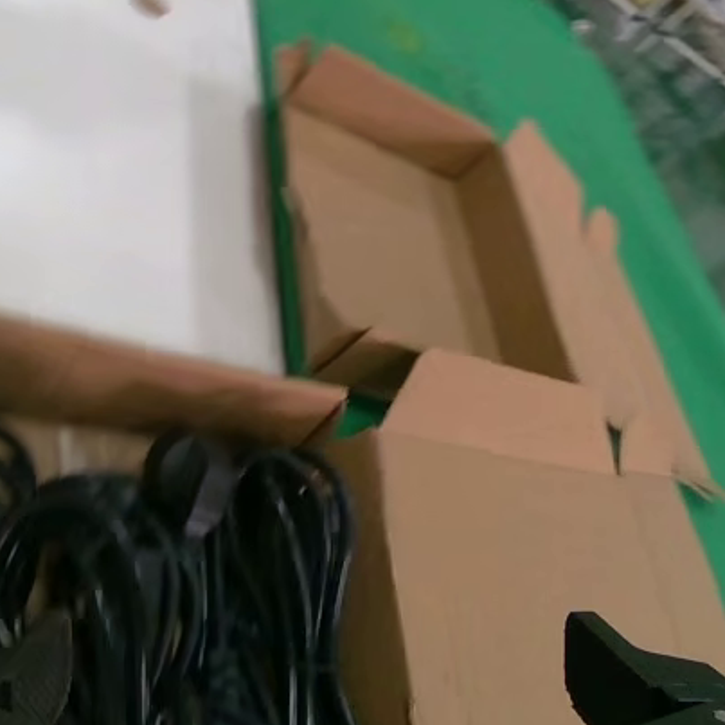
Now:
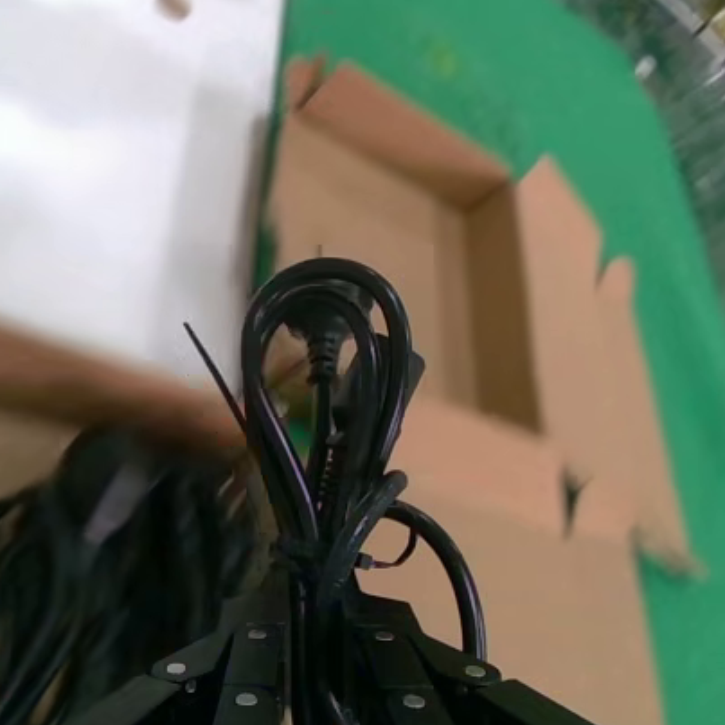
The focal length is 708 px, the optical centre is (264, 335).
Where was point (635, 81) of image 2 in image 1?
[576, 41]
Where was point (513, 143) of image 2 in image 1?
[484, 108]
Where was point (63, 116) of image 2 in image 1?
[67, 124]
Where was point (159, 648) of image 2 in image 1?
[275, 639]
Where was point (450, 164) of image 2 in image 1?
[439, 133]
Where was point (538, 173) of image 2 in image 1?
[522, 136]
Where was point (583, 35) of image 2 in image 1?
out of view
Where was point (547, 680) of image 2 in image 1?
[630, 615]
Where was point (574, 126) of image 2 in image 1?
[533, 88]
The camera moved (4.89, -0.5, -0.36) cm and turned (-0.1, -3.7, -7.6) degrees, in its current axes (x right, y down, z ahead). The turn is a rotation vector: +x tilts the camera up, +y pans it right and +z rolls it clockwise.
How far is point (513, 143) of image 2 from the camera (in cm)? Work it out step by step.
Match in image 1: (484, 108)
Lens distortion: small
Corrected for the turn = (484, 108) rotated by (0.1, 3.7, 7.6) degrees = (564, 136)
Disparity in x = 564 - 513 = 51 px
Pixels from centre = 564 - 264 = 300 px
Depth = (focal length × move right - pixels from centre × move ahead) / disparity = (708 × 4.89 - 300 × (-0.36)) / 51 = (3462.12 - (-108)) / 51 = 3570.12 / 51 = 70.0 cm
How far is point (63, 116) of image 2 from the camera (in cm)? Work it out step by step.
Match in image 1: (67, 124)
Lens distortion: small
Corrected for the turn = (67, 124) rotated by (0.1, 3.7, 7.6) degrees = (144, 105)
Disparity in x = 144 - 63 = 81 px
Pixels from centre = 144 - 264 = -120 px
Depth = (focal length × move right - pixels from centre × move ahead) / disparity = (708 × 4.89 - (-120) × (-0.36)) / 81 = (3462.12 - 43.2) / 81 = 3418.92 / 81 = 42.2 cm
